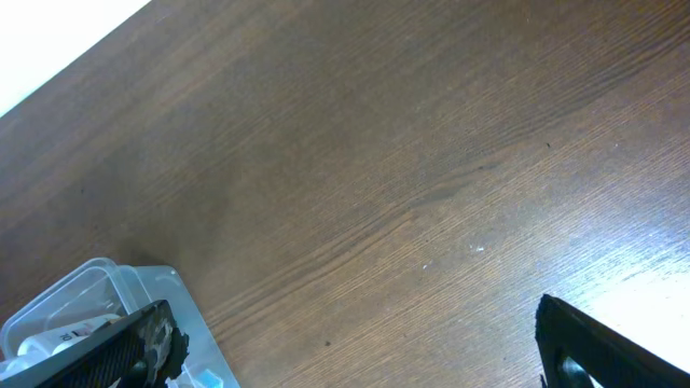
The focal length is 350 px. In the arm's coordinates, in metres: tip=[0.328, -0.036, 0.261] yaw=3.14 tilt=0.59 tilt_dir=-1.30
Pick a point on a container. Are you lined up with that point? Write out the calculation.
Container: pixel (106, 287)
Where the gripper would land: (390, 263)
Offset right in the picture ≈ -0.263 m
Offset up in the picture ≈ -0.022 m
Picture right, in the arm's axes = (cos(yaw), sin(yaw)) = (cos(3.14), sin(3.14)) = (-1.000, 0.002)
Picture up, in the arm's axes = (-sin(yaw), cos(yaw)) = (-0.002, -1.000)
Move = offset right · picture right + offset up · picture up = -0.263 · (-1.000, 0.002) + (-0.022) · (-0.002, -1.000) = (0.263, 0.021) m
New position = tip + move = (0.328, -0.036) + (0.263, 0.021) = (0.591, -0.015) m
Distance to move = √(0.263² + 0.021²) = 0.264 m
Lined up (within 0.02 m)? 0.264 ≥ 0.02, so no
